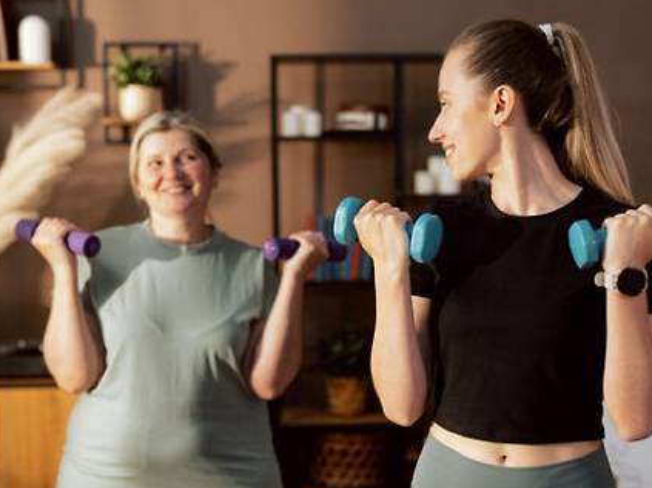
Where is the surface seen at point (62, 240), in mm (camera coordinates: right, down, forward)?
(-531, -6, 2364)

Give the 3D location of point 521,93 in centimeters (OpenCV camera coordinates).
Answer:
(26, -20, 151)

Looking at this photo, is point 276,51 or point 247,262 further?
point 276,51

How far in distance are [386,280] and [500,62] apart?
320mm

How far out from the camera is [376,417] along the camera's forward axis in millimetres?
3774

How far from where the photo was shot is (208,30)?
401cm

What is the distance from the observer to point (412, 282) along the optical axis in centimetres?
158

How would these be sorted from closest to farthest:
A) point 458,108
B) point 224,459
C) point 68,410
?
point 458,108 → point 224,459 → point 68,410

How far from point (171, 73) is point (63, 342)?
1.89 metres

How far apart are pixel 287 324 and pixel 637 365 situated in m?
1.05

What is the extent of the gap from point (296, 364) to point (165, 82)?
1882mm

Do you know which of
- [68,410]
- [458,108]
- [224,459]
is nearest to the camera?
[458,108]

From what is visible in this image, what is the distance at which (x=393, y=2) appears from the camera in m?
3.98

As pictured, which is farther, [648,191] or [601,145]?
[648,191]

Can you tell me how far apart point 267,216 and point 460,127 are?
257cm

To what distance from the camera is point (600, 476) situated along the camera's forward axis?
57.9 inches

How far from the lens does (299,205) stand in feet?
13.3

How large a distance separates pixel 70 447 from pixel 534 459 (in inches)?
46.8

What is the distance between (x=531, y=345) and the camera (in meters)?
1.46

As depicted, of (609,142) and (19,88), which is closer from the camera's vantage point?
(609,142)

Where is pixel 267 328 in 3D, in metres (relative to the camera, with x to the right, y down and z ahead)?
(-0.12, 0.17, 2.37)

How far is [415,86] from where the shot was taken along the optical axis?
4.02 meters

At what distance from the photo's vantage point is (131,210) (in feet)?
13.2
